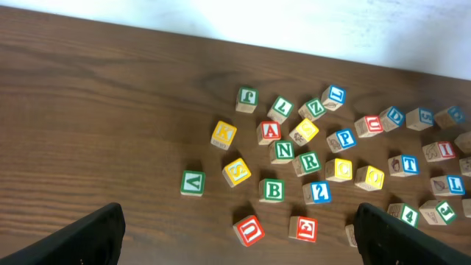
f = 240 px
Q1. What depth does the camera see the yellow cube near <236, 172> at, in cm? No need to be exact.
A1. Approximately 34 cm.

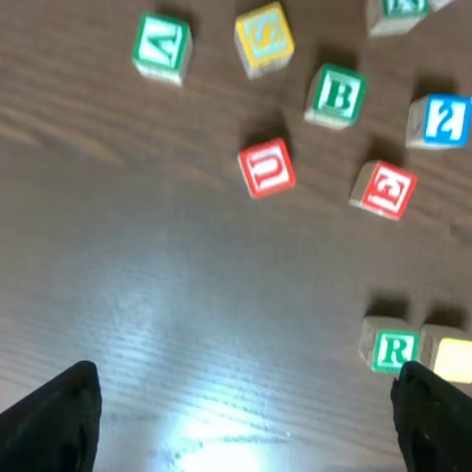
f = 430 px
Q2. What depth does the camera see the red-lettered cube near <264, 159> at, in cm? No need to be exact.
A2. Approximately 27 cm.

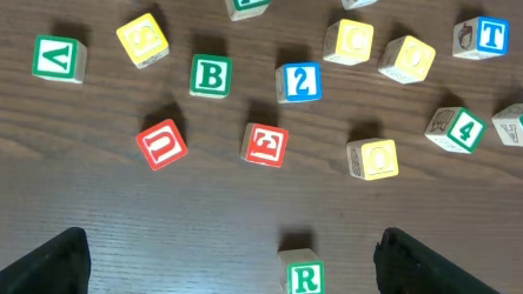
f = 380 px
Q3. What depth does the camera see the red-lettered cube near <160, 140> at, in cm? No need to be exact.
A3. Approximately 29 cm.

